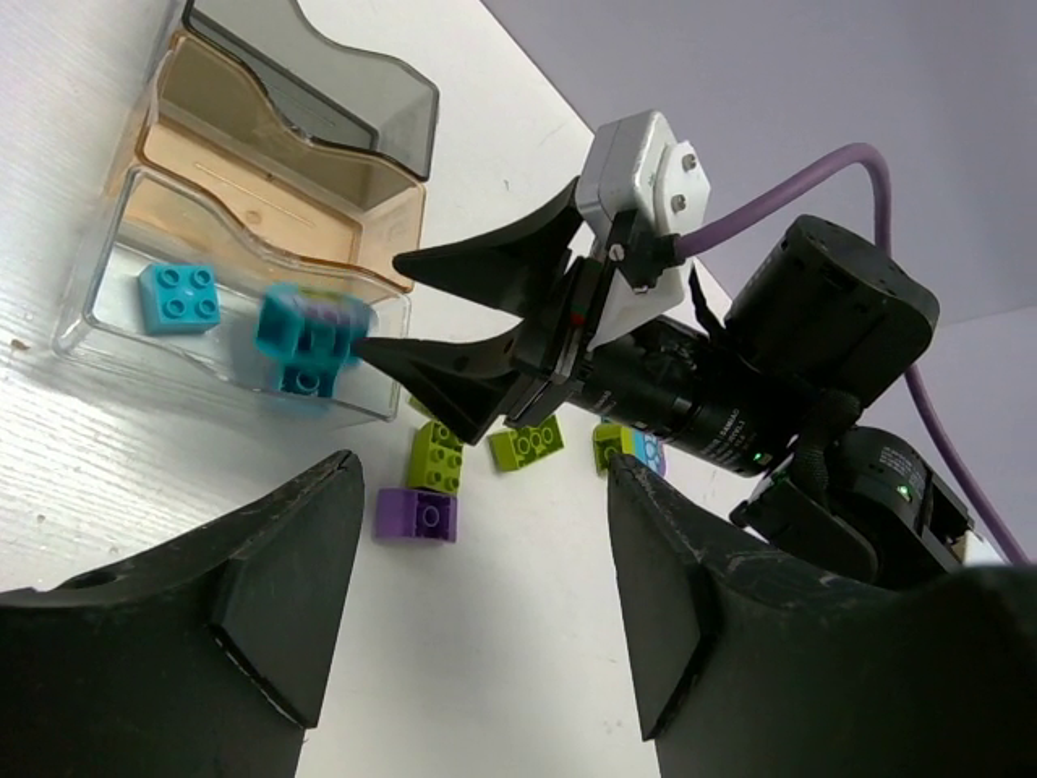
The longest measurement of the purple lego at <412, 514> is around 55 millimeters.
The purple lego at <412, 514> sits 410 millimeters from the camera.
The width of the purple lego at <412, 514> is 32 millimeters.
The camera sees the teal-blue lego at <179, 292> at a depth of 328 millimeters.
